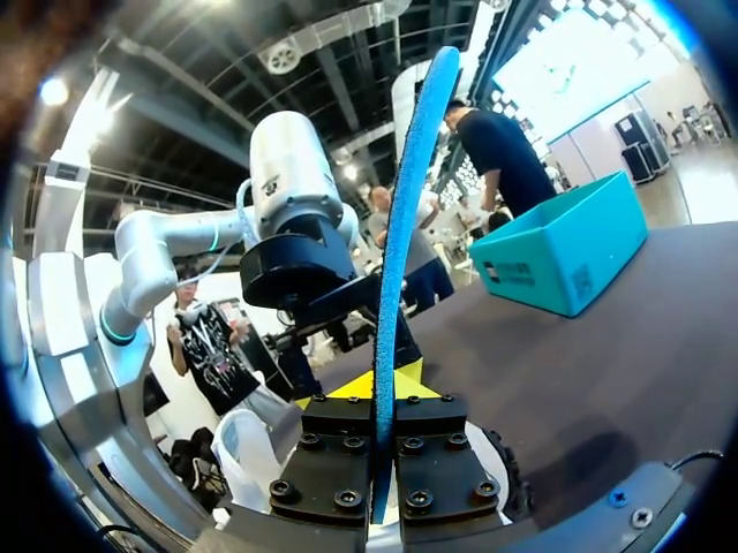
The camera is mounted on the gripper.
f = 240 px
excess range of pixel x=328, y=108 relative to pixel x=525, y=423	365.7 centimetres
pixel x=363, y=415 distance from viewpoint	6.6 centimetres
distance from pixel x=468, y=304 to pixel x=566, y=287	37.7 centimetres
pixel x=328, y=108–pixel x=477, y=322 distance	506.5 centimetres
pixel x=477, y=322 distance from viewpoint	49.6 centimetres
